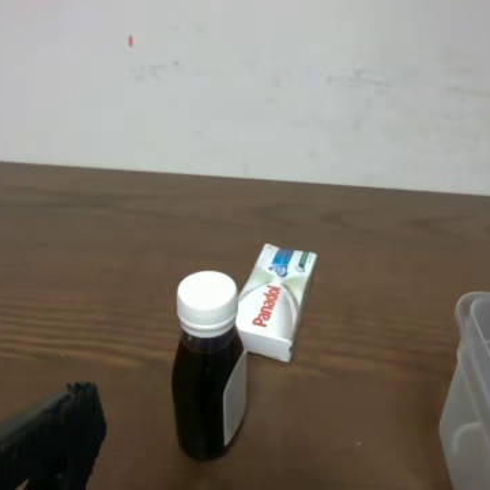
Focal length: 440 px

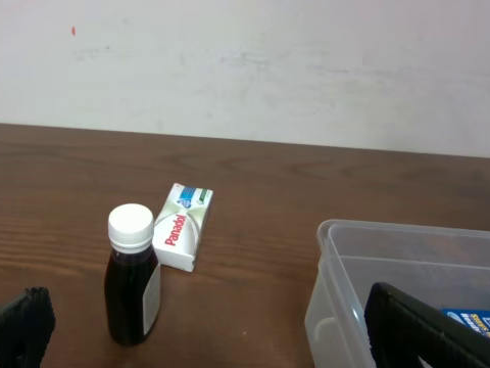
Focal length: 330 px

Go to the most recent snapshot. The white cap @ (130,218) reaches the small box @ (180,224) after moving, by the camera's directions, 0.024 m right, 0.019 m down and 0.129 m forward.
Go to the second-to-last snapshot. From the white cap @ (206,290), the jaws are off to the right as seen in the photo.
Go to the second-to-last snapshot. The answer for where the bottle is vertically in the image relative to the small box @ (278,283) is down.
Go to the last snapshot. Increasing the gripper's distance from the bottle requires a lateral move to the right.
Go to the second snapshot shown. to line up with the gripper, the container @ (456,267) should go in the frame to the left.
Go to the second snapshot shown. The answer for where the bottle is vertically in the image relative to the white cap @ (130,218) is down.
